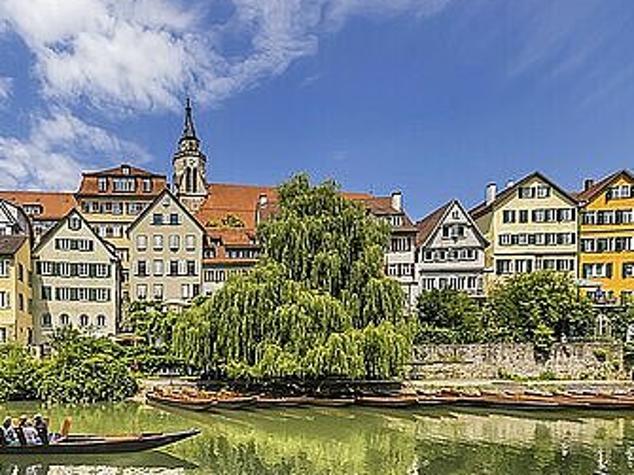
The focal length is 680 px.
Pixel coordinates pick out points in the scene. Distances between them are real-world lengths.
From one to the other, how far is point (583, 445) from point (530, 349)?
18.2 meters

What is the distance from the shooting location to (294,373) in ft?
95.0

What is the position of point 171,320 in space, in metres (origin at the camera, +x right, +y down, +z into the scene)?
(-7.95, 4.53, 35.99)

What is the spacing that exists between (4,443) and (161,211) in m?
36.0

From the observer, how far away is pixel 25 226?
54.7m

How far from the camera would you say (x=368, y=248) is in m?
33.2

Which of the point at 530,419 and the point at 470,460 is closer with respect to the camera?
the point at 470,460

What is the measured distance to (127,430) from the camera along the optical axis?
2169cm

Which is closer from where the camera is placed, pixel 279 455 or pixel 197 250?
pixel 279 455

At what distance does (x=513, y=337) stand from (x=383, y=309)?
12529mm

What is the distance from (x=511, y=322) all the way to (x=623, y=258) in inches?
653

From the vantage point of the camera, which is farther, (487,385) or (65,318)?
(65,318)

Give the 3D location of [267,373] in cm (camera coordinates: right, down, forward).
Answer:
(-214, 588, 2876)

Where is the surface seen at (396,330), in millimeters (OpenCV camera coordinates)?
(3493, 4186, 30709)

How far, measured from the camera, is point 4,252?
40671 mm

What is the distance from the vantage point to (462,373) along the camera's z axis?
38262mm

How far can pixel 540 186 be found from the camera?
53.4 metres

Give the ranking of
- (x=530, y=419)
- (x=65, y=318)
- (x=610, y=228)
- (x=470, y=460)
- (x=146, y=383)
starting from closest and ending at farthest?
(x=470, y=460)
(x=530, y=419)
(x=146, y=383)
(x=65, y=318)
(x=610, y=228)

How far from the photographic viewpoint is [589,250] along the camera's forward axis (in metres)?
53.9

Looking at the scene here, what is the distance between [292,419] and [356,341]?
5.34 meters

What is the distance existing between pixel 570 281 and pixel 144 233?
3056 cm

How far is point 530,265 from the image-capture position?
53.0 meters

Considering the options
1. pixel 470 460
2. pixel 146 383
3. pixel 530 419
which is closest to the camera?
pixel 470 460
